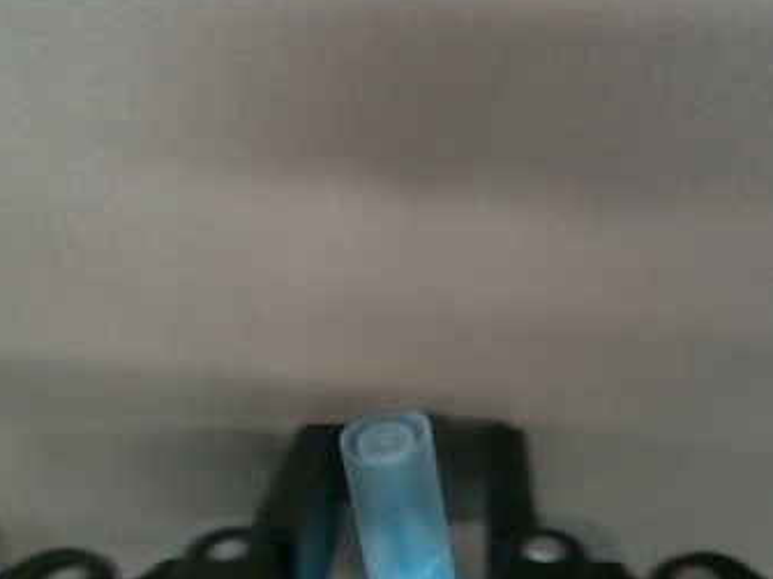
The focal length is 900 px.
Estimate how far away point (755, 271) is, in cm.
15.2
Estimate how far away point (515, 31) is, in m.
0.138
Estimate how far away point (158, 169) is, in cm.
14.1
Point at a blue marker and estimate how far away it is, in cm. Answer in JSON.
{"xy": [388, 450], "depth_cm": 14.8}
